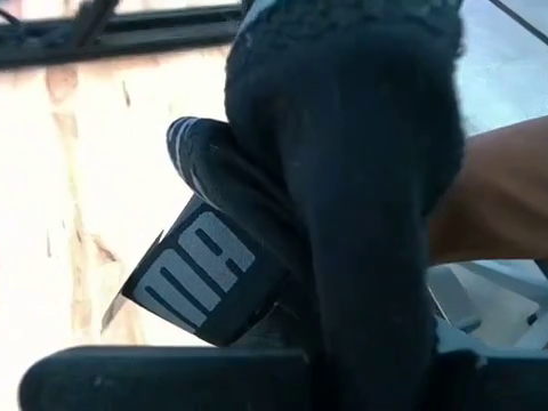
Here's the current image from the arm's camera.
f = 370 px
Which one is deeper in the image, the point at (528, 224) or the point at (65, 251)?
the point at (528, 224)
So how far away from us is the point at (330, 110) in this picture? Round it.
6 centimeters
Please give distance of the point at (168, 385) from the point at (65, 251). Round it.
33 centimeters
